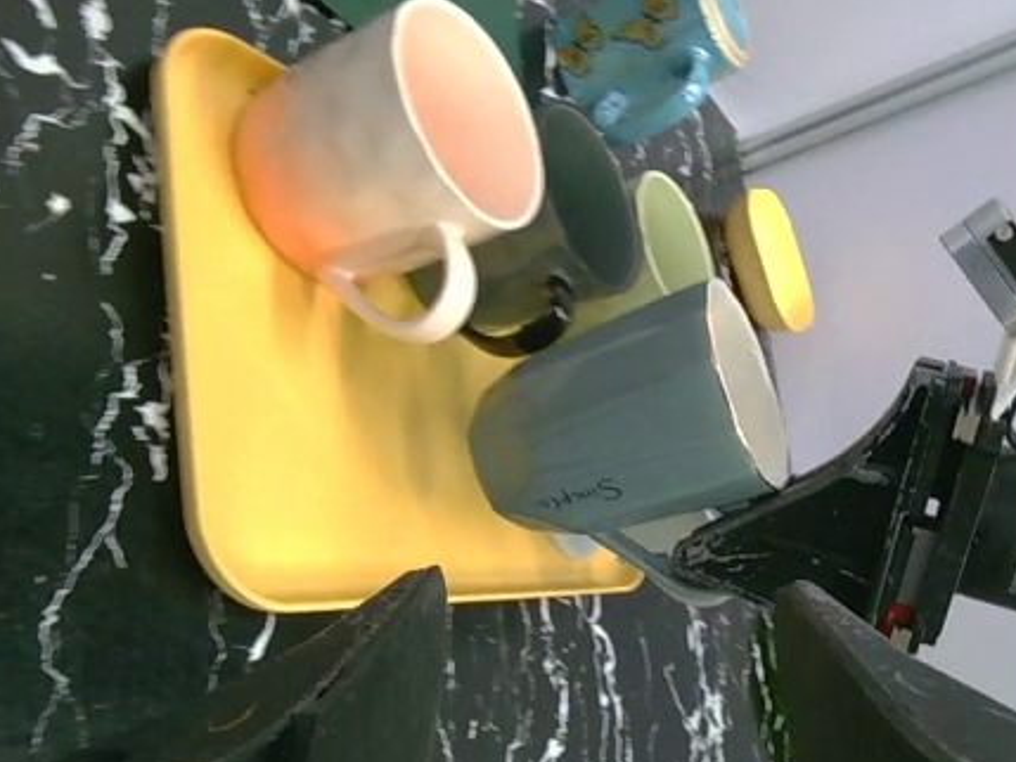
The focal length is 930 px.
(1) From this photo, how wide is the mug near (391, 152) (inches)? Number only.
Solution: 4.6
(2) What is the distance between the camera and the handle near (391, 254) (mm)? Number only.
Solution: 350
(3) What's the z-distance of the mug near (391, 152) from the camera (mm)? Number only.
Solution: 314
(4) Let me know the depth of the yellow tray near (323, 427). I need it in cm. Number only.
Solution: 36.1
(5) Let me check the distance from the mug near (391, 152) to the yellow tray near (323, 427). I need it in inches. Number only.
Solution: 4.3
